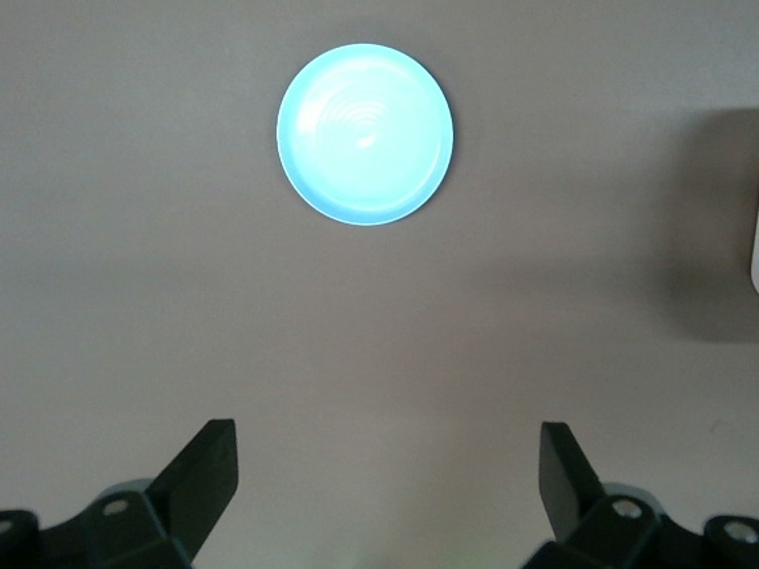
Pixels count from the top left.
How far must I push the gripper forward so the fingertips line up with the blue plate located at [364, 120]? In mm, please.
About 396 mm along the axis.
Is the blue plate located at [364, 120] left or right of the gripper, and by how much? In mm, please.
It's 49 mm left.
